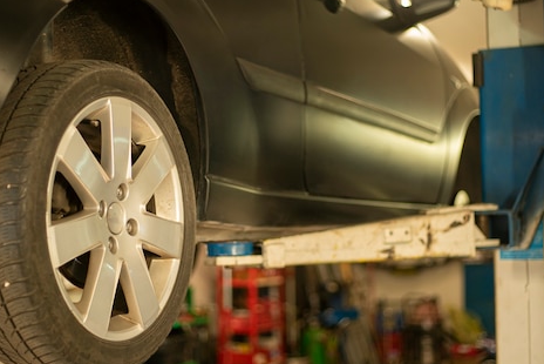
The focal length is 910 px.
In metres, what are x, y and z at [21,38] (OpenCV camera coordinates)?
(-0.37, -0.21, 1.35)

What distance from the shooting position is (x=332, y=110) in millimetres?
2364

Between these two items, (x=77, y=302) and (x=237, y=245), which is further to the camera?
(x=237, y=245)

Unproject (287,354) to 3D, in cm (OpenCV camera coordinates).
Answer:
(15, 159, 851)

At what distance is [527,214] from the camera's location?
2.64 metres

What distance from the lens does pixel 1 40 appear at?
4.33 feet

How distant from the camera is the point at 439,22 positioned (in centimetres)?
569

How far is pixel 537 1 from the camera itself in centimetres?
272

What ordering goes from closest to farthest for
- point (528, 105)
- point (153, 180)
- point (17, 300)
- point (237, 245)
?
point (17, 300), point (153, 180), point (237, 245), point (528, 105)

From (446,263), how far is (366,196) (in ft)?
27.6

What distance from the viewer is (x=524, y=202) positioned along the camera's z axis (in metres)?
2.65

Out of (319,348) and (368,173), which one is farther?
(319,348)

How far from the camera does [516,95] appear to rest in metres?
2.73

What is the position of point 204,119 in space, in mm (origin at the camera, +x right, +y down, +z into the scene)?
(-138, -128, 1865)

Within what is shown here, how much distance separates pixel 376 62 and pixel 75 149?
1398 mm

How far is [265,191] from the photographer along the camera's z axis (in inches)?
82.5

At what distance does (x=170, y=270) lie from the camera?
5.59ft

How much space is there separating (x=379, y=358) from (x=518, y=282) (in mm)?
7159

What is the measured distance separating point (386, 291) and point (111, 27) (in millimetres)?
9666

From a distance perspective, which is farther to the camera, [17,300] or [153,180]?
[153,180]

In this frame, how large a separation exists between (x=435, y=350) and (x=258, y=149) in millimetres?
8191

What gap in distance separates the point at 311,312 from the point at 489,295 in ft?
8.58

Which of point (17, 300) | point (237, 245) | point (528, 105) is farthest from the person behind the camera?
point (528, 105)
